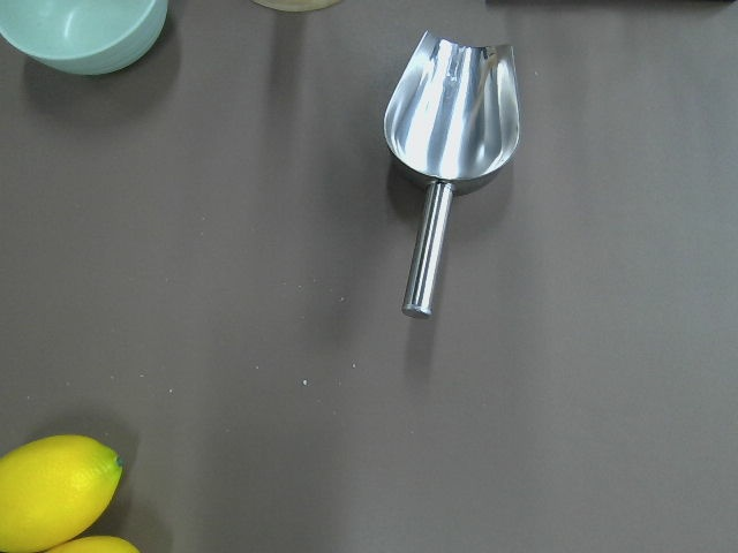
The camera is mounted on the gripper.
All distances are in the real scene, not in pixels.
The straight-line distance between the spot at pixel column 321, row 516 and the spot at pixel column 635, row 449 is 9 inches.
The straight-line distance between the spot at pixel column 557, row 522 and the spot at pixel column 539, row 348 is 5 inches.
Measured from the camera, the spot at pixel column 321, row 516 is 14 inches away.
